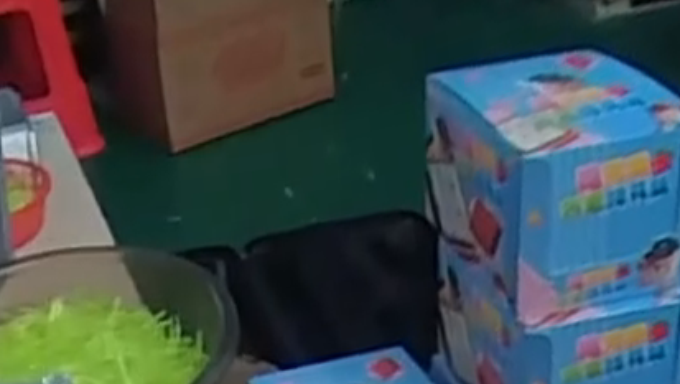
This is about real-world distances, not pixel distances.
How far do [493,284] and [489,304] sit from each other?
0.083ft

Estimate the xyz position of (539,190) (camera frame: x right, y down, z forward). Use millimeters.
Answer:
(139, -2, 778)

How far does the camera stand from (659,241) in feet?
2.74

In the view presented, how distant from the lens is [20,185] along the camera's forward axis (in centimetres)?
102.5

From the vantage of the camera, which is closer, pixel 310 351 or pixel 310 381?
pixel 310 381

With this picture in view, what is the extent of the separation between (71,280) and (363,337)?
4.714ft

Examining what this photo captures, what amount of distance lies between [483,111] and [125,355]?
0.33 m

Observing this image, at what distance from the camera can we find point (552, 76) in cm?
90.4

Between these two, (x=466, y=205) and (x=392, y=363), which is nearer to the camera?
(x=466, y=205)

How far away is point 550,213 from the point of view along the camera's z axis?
2.587 ft

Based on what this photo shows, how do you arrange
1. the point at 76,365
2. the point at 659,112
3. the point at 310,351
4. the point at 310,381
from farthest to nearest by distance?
the point at 310,351
the point at 310,381
the point at 659,112
the point at 76,365

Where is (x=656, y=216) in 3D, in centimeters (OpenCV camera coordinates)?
(23.2, 1.8, 82.7)

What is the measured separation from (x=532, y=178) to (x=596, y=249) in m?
0.09

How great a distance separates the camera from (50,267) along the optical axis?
779 mm

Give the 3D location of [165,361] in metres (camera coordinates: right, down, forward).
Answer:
(-0.117, 0.113, 0.734)

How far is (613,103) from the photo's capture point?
33.26 inches

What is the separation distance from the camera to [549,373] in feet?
2.75

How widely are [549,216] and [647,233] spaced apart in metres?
0.09

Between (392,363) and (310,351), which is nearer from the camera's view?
(392,363)

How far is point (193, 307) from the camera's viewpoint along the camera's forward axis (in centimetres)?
84.9

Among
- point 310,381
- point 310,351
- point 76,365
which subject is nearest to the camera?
point 76,365

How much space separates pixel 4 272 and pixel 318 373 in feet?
1.05

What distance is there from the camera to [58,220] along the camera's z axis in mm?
952
